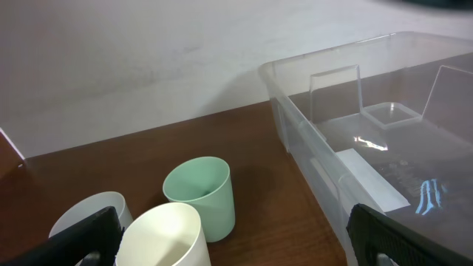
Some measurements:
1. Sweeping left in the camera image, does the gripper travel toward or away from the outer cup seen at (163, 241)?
toward
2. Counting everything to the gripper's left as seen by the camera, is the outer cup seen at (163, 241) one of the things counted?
yes
